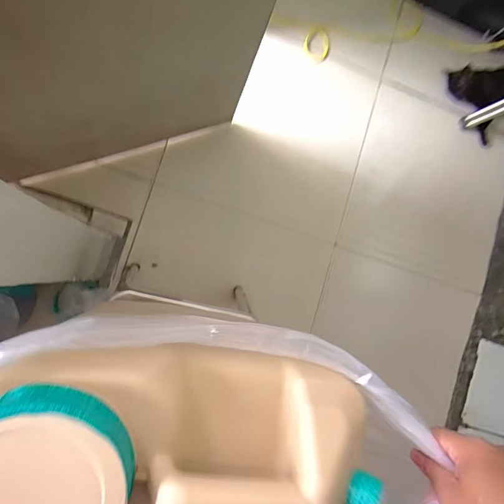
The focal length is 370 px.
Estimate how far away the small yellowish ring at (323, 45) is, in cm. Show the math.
Endpoints: (317, 28), (317, 63)
True size ≈ 11.5 cm
Size in pixels = 63 - 28 = 35 px
Distance from the camera = focal length * true size / size in pixels = 370 * 11.5 / 35 = 121.6 cm
